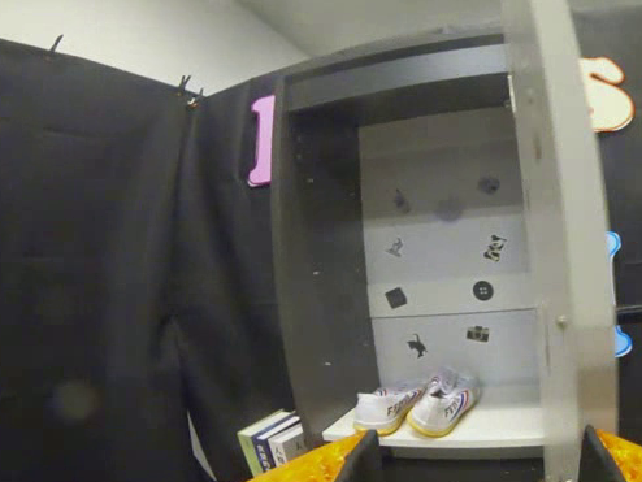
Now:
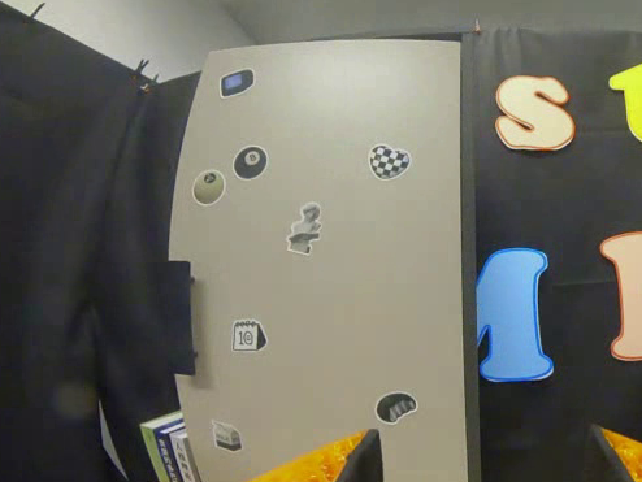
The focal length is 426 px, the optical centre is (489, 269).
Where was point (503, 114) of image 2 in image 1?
[560, 99]
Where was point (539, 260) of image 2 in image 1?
[612, 240]
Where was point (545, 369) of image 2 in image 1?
[624, 346]
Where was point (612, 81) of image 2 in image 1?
out of view
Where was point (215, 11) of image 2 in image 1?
[246, 17]
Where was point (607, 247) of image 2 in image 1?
out of view
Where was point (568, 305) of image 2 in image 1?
out of view
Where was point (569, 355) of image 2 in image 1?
out of view
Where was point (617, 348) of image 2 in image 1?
out of view
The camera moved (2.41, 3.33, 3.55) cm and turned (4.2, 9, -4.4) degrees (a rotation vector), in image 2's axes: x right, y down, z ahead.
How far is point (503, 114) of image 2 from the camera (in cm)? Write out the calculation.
Same point in image 1: (560, 99)
Lens distortion: too large to triangulate
Depth ≈ 96.9 cm
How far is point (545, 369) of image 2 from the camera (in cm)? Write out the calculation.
Same point in image 1: (624, 346)
Lens distortion: too large to triangulate
Depth ≈ 88.6 cm
